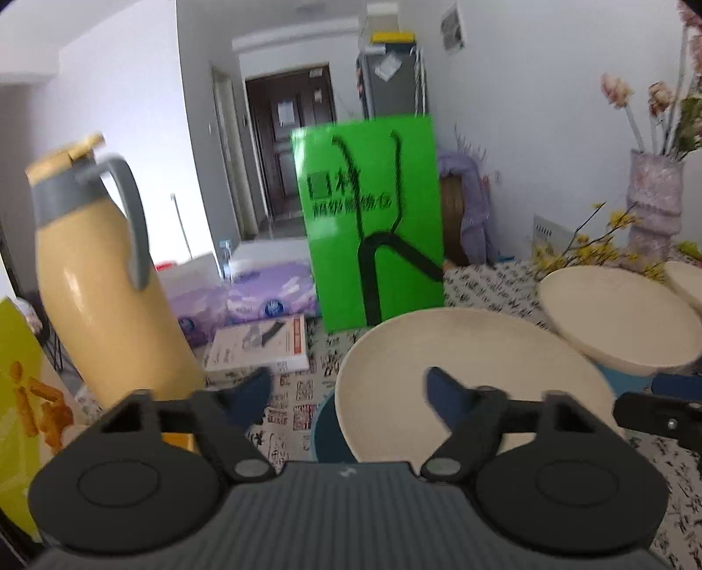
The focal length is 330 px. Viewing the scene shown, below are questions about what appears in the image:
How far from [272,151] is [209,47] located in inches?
75.96

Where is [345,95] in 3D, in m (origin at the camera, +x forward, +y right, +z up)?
(3.913, -0.051, 2.687)

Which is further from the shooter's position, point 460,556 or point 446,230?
point 446,230

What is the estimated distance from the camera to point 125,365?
263mm

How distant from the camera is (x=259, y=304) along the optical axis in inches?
18.05

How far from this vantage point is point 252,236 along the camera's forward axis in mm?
3679

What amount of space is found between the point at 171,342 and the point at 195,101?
8.964ft

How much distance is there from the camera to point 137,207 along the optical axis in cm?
22.8

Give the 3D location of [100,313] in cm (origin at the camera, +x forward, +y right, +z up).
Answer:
(23.8, -22.9, -2.0)

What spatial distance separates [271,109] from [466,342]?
4.686 m

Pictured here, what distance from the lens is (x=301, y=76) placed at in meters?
3.797

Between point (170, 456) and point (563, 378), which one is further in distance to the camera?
point (563, 378)

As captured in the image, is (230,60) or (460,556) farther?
(230,60)

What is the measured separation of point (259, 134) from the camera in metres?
4.116

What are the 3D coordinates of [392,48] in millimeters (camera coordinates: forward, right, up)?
(2320, 382, 2180)

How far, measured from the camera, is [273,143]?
4.196 metres

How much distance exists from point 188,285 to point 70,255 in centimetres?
22.6

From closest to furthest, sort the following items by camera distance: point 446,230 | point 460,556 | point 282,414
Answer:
point 460,556 → point 282,414 → point 446,230

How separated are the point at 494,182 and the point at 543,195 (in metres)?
0.503

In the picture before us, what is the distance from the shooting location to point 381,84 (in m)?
2.465

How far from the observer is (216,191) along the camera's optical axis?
269.4 cm

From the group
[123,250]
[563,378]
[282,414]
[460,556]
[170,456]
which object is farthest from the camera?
[282,414]

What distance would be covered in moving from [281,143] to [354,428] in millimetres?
4676
